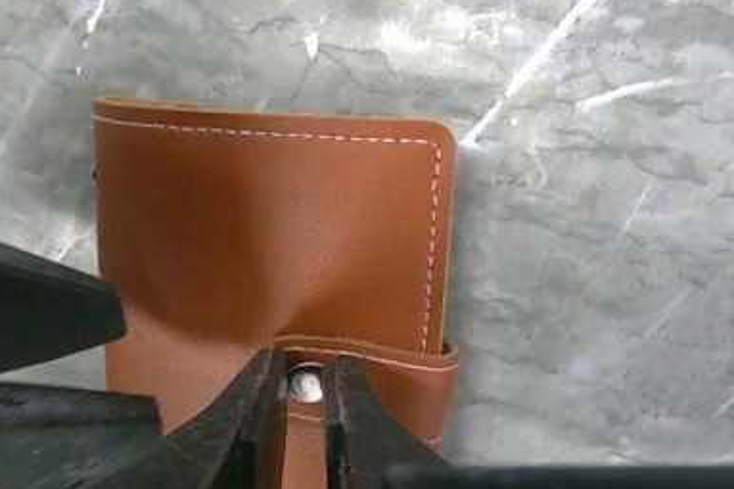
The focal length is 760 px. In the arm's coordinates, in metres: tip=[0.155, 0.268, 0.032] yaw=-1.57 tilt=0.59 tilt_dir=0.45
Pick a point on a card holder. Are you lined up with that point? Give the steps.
Card holder: pixel (257, 229)
Spot straight below the gripper: (324, 352)
Error right in the picture ~ -0.015 m
Error up in the picture ~ 0.024 m
Picture right, in the arm's axes = (cos(yaw), sin(yaw)) = (cos(-1.57), sin(-1.57)) = (0.001, -1.000)
Picture up, in the arm's axes = (-sin(yaw), cos(yaw)) = (1.000, 0.001)
Move = error right * picture right + error up * picture up = -0.015 * (0.001, -1.000) + 0.024 * (1.000, 0.001) = (0.024, 0.015) m
Target = tip + move = (0.155, 0.268) + (0.024, 0.015) = (0.179, 0.283) m
Distance to move = sqrt(0.024**2 + 0.015**2) = 0.028 m
Lined up (within 0.02 m)? 0.028 >= 0.02, so no
